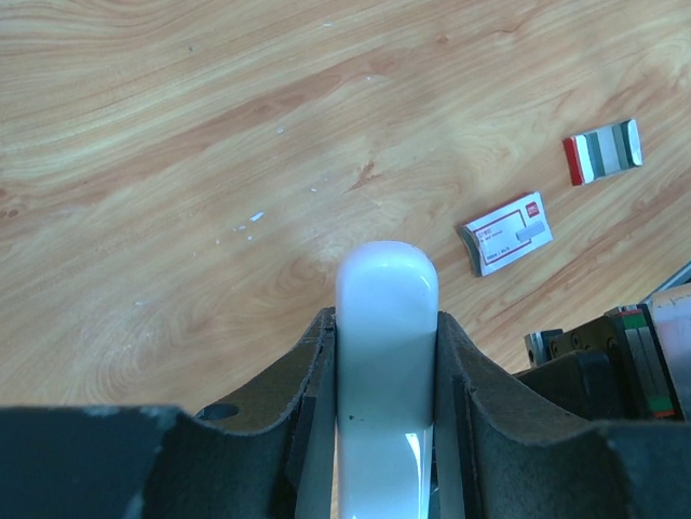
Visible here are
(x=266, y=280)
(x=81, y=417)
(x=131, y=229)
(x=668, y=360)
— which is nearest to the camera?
(x=81, y=417)

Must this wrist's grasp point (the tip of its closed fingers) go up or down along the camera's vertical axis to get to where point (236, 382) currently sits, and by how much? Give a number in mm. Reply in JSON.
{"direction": "down", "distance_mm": 54}

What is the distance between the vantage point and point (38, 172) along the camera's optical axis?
0.837ft

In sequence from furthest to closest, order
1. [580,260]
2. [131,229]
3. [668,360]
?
[580,260]
[131,229]
[668,360]

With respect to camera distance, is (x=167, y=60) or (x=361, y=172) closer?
(x=167, y=60)

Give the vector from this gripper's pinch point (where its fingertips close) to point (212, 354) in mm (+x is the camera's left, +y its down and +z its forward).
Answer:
(91, 36, 132)

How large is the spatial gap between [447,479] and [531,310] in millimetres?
271

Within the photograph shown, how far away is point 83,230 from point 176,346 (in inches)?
3.09

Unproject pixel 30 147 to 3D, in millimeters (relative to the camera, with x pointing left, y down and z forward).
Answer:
(159, -57, 254)

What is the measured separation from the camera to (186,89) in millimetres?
274

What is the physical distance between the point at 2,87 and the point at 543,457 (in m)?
0.30

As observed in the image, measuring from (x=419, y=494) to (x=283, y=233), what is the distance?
0.19 m

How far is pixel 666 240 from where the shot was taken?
0.39 metres

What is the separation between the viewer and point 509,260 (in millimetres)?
324

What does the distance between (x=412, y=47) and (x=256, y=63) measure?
0.11 m

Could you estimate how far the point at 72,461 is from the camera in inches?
1.32

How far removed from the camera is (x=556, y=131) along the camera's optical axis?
0.35 metres

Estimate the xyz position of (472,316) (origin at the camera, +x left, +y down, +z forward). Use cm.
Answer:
(-9.2, 4.1, 33.0)

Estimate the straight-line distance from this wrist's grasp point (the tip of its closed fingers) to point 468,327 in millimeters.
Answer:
197

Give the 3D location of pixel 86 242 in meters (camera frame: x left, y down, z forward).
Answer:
(0.136, -0.009, 0.262)

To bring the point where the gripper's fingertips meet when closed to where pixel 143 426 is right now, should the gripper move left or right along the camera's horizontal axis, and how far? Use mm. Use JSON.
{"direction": "left", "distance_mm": 29}

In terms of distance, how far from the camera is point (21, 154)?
253 millimetres

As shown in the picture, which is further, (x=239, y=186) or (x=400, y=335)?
(x=239, y=186)

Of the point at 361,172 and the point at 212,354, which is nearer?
the point at 212,354

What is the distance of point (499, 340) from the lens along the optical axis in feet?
1.10

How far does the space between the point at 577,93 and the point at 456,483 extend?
35.8 cm

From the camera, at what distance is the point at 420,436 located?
0.429 feet
